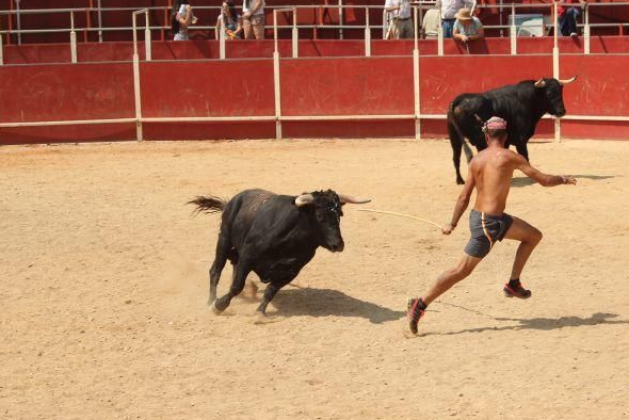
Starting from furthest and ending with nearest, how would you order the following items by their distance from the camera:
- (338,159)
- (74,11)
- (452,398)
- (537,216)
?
(74,11), (338,159), (537,216), (452,398)

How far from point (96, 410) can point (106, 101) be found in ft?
45.8

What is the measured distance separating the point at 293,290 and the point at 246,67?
10.9 metres

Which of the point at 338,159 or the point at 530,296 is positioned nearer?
the point at 530,296

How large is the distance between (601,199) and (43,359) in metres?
7.44

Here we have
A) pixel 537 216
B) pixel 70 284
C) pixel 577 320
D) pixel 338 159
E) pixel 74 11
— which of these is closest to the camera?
pixel 577 320

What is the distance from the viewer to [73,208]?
47.8 ft

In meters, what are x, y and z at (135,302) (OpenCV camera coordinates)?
(-1.42, 0.73, 10.32)

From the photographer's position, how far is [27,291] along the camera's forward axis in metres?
10.8

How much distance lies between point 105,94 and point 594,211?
10.1m

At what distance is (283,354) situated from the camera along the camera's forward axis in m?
8.76

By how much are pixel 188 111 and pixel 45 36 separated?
19.7ft

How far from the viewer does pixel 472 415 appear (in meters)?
7.36

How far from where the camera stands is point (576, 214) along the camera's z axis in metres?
13.4

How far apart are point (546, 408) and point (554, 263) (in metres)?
3.95

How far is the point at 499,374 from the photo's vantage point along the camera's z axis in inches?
318

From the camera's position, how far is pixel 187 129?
21186 mm

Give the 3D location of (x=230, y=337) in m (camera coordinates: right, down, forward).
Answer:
(-0.60, 0.91, 9.27)

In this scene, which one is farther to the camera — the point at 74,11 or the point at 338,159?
the point at 74,11

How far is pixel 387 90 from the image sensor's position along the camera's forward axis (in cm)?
2074

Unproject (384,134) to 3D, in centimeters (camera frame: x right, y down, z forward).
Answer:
(113, -122, 2090)

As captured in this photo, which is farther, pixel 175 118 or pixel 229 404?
pixel 175 118

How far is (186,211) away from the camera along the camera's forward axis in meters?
14.2
